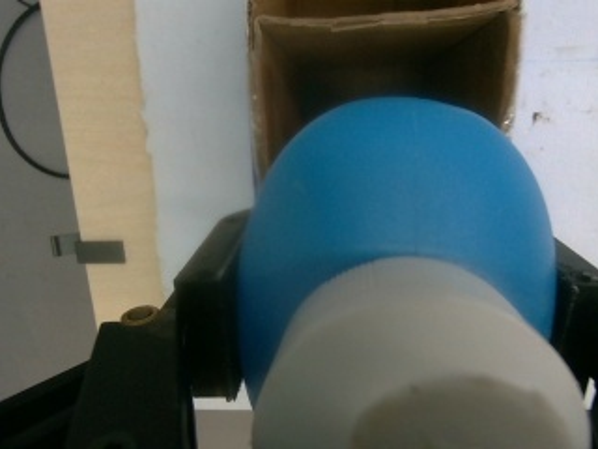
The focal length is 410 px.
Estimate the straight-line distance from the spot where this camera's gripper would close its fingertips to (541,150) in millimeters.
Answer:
257

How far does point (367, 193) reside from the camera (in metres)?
0.07

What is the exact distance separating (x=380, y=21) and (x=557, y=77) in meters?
0.21

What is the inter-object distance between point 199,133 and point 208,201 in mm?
54

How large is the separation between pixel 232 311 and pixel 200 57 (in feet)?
0.93

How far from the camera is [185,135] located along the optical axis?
13.02 inches

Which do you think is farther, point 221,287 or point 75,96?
point 75,96

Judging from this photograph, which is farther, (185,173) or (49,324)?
(49,324)

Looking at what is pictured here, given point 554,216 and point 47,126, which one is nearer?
point 554,216

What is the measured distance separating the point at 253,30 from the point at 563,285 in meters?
0.13

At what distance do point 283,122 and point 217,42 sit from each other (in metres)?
0.15

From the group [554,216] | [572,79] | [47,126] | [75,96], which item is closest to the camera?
[572,79]

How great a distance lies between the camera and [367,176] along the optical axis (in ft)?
0.24

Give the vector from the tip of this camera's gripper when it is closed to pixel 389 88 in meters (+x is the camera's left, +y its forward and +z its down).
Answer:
(-0.048, 0.185, -0.108)

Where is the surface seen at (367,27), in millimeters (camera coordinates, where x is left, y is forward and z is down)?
(-25, 148, -73)

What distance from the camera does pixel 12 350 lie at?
3.721 feet

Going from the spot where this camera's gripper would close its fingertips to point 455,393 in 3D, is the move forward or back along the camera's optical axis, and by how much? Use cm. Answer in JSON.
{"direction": "back", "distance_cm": 6.7}

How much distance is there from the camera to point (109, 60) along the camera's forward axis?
0.33 metres

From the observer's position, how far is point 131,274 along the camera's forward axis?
1.233 ft

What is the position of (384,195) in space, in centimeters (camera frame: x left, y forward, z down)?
(-1.5, 7.1, -0.5)

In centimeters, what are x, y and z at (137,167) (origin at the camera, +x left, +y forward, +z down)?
(13.5, 35.0, -4.8)

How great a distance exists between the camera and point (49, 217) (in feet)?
3.39

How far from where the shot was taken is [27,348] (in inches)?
44.41

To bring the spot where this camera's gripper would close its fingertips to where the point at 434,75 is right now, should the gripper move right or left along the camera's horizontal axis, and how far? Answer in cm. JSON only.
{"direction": "right", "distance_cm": 7.0}

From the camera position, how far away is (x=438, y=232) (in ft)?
0.23

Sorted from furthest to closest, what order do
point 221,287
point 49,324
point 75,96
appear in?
point 49,324 > point 75,96 > point 221,287
